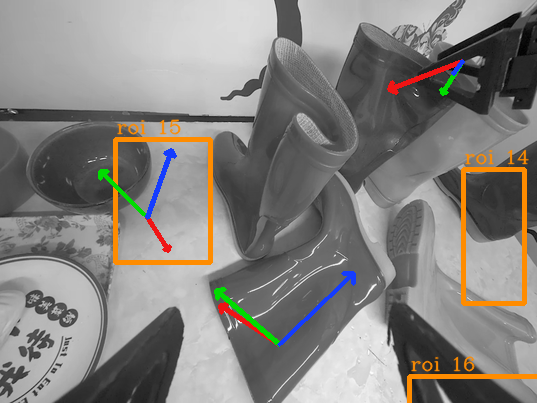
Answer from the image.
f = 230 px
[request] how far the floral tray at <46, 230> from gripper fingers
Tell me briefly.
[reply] Roughly 15.6 inches.
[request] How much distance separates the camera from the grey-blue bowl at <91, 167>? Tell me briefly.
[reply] 14.0 inches, roughly.
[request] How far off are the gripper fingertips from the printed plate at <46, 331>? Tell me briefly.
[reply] Close to 13.4 inches.
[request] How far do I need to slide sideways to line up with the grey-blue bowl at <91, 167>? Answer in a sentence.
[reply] It's 11.9 inches left.
